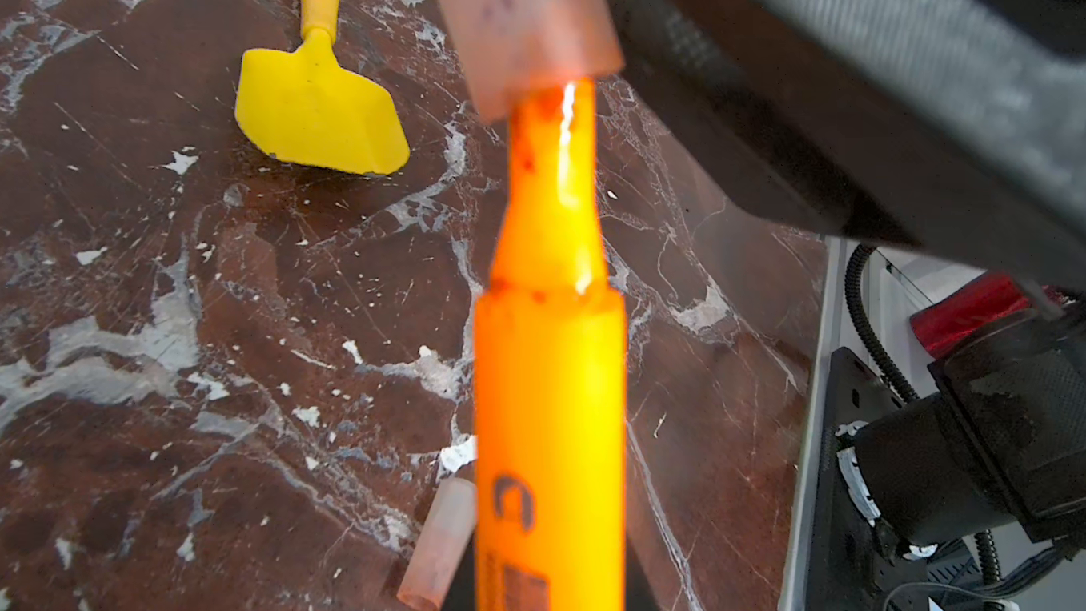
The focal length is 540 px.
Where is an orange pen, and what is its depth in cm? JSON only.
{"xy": [549, 420], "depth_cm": 4.7}
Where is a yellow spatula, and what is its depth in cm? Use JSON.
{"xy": [317, 103], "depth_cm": 26.5}
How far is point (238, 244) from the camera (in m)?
0.209
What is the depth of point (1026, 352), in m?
0.237
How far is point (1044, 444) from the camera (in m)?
0.226
